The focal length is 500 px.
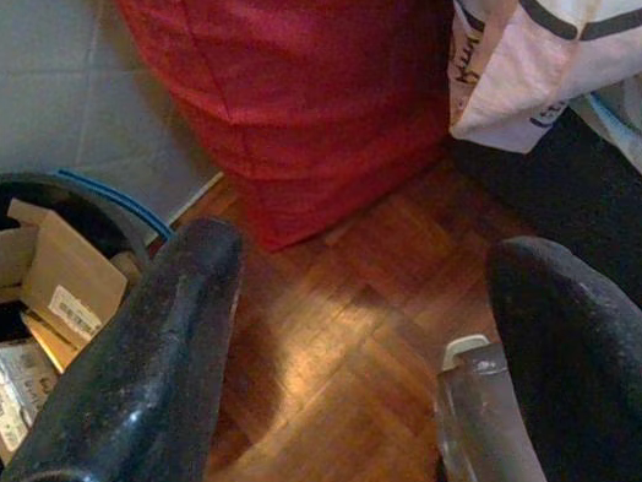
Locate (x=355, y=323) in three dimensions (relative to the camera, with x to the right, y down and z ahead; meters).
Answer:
(0.044, 0.104, 0.629)

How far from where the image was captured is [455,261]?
0.636m

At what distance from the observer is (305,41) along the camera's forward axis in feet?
1.251

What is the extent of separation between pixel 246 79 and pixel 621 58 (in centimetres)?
25.8

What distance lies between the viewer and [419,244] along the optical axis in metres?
0.648

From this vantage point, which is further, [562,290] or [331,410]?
[331,410]

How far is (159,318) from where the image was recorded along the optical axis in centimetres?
6.6

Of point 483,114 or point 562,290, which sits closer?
point 562,290

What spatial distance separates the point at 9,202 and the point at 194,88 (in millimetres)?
203

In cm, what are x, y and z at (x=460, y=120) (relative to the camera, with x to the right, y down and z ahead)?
(10.0, -8.7, 35.4)

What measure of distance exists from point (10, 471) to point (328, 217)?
0.570 metres

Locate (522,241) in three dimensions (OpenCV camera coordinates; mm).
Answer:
(38, 0, 93)

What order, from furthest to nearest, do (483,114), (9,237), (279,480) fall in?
(279,480)
(9,237)
(483,114)

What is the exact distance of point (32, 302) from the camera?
525 millimetres

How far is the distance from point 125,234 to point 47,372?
0.740 feet

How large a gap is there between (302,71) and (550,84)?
0.195 meters

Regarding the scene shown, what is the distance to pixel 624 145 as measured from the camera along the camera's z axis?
39.5 cm

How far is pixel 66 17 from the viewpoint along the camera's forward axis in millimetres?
401

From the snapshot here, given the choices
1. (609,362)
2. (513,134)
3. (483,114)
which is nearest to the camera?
(609,362)

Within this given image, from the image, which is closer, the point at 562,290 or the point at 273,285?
the point at 562,290

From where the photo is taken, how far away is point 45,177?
0.418m

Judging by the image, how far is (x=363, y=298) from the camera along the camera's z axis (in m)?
0.637

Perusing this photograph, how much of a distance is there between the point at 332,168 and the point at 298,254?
6.69 inches
